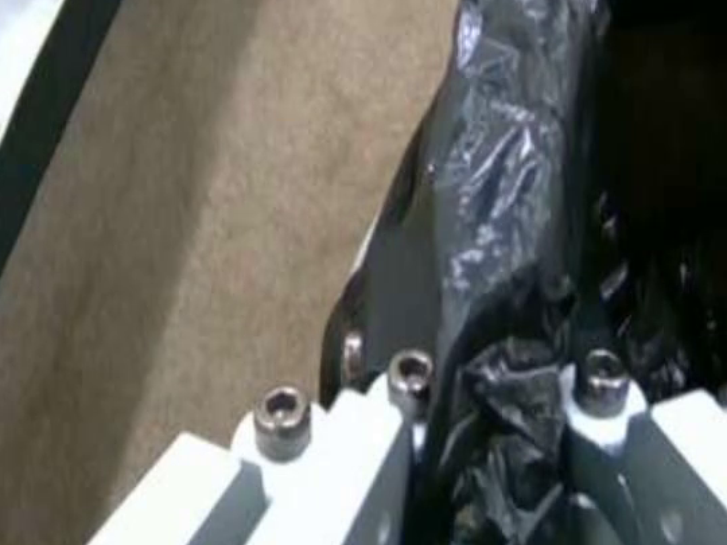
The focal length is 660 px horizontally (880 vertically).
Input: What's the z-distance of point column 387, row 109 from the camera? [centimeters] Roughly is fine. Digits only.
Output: 66
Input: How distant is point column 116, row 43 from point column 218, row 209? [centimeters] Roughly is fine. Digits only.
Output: 18
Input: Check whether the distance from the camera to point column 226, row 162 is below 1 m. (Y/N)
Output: Y
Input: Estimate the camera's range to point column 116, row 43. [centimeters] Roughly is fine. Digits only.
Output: 66
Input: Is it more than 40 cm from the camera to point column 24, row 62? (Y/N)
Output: N
